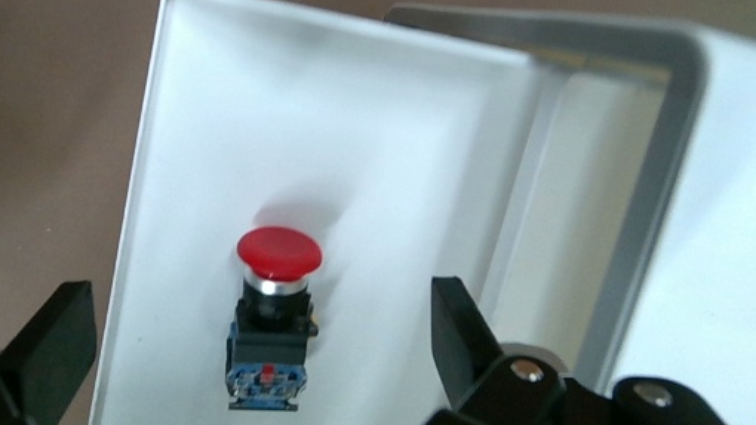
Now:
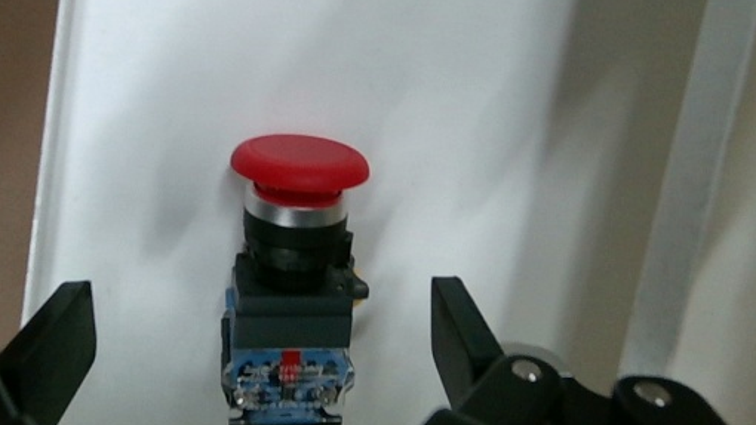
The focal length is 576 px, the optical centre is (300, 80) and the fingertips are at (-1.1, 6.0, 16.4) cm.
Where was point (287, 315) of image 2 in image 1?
[267, 344]
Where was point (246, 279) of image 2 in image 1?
[243, 320]
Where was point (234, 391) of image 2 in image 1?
[233, 387]
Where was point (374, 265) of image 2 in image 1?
[323, 314]
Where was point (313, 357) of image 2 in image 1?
[282, 369]
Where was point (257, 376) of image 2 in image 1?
[247, 379]
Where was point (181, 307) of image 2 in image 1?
[201, 331]
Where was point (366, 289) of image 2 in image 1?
[317, 330]
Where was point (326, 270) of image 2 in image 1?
[293, 317]
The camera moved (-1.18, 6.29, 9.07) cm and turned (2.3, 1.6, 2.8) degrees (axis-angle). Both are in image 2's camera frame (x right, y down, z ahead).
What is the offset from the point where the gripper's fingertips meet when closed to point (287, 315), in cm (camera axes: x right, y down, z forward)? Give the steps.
Same point in image 1: (267, 344)
Lens distortion: small
Without the rotation = (267, 344) rotated by (-2.3, -1.6, -2.8) degrees = (264, 375)
Parallax in y = 375 - 315 = 60 px
Pixels from centre = 375 - 80 = 295 px
Depth = (focal length · move down - pixels from centre · move ahead) / parallax = (576 · 6.29 - 295 · 9.07) / 60 = (3623.04 - 2675.65) / 60 = 947.39 / 60 = 15.8 cm
Right of the camera = (x - centre x) · depth / focal length = (287 - 300) · 15.8 / 576 = -0.4 cm
Down from the camera = (y - centre y) · depth / focal length = (315 - 80) · 15.8 / 576 = 6.4 cm
From the fingertips = (right, down, depth) - fingertips = (-0.4, 6.4, 15.8) - (-1.1, 6.0, 16.4) = (0.7, 0.4, -0.6) cm
If I closed now, would that point be between the fingertips? yes
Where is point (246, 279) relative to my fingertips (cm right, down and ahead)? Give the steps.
Same point in image 1: (243, 320)
Lens distortion: small
Without the rotation = (243, 320) rotated by (-2.3, -1.6, -2.8) degrees = (238, 351)
Parallax in y = 351 - 279 = 72 px
Pixels from centre = 351 - 80 = 271 px
Depth = (focal length · move down - pixels from centre · move ahead) / parallax = (576 · 6.29 - 271 · 9.07) / 72 = (3623.04 - 2457.97) / 72 = 1165.07 / 72 = 16.2 cm
Right of the camera = (x - centre x) · depth / focal length = (246 - 300) · 16.2 / 576 = -1.5 cm
Down from the camera = (y - centre y) · depth / focal length = (279 - 80) · 16.2 / 576 = 5.6 cm
From the fingertips = (right, down, depth) - fingertips = (-1.5, 5.6, 16.2) - (-1.1, 6.0, 16.4) = (-0.4, -0.4, -0.2) cm
If I closed now, would that point be between the fingertips? yes
